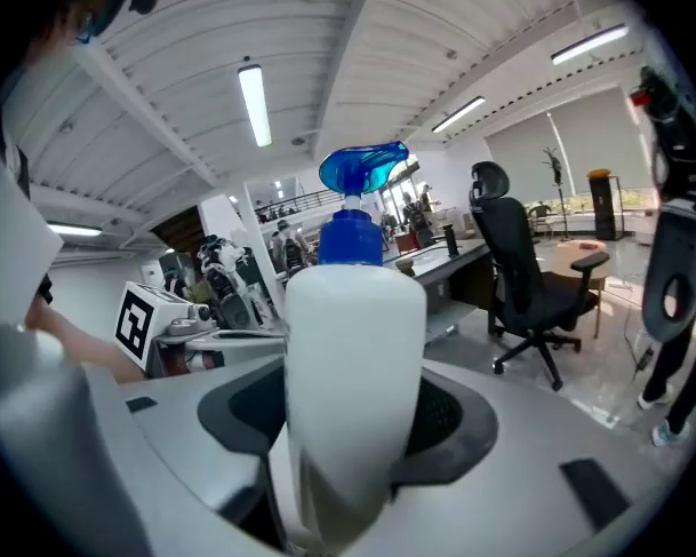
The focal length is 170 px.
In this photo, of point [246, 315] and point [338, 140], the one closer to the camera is point [246, 315].
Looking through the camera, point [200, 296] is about 271 cm away.
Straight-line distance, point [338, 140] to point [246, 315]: 330 cm.
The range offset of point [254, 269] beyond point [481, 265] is 196 cm.
